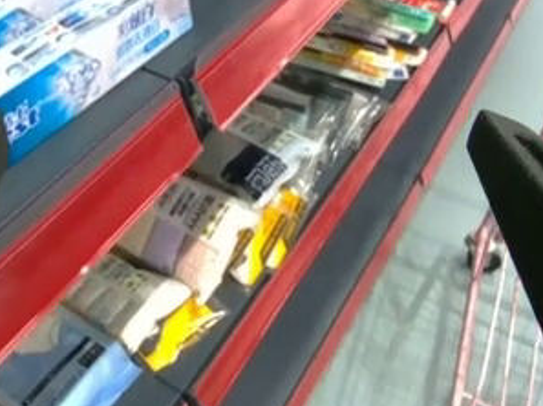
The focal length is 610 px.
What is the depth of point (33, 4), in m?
0.353
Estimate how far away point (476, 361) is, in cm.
121.3
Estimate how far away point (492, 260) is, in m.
1.341
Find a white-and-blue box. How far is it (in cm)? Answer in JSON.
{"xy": [41, 79], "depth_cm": 29.8}
